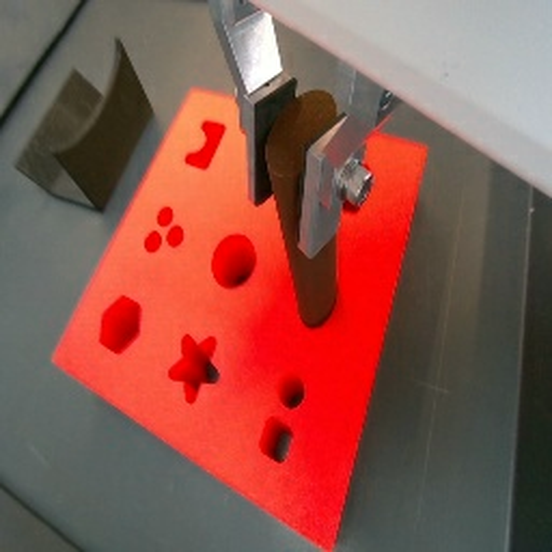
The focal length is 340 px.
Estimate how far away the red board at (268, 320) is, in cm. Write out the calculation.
Physical span ≈ 23.0 cm
Edge pixels: (93, 278), (380, 347)
Span in pixels = √((380 − 93)² + (347 − 278)²) = 295 px
Distance = focal length × physical span ÷ span in pixels = 340 × 23.0 ÷ 295 = 26.5 cm
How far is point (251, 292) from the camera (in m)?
0.250
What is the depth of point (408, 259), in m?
0.289
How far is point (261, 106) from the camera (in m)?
0.126
